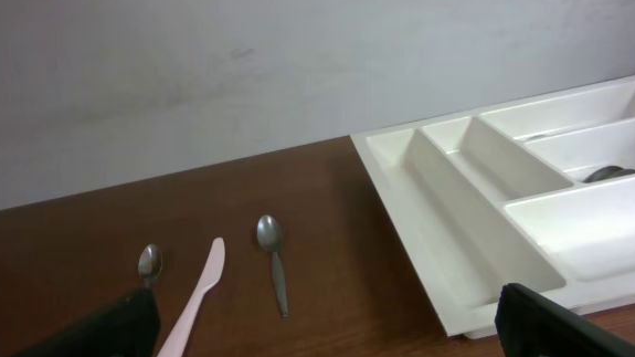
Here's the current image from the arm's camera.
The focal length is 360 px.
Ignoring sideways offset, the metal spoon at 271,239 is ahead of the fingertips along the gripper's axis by 10 inches.
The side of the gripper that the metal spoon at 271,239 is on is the left.
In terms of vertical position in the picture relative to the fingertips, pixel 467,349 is further down.
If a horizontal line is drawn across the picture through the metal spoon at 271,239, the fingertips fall below it.
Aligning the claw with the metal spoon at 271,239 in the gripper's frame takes 3 inches left and 6 inches down.
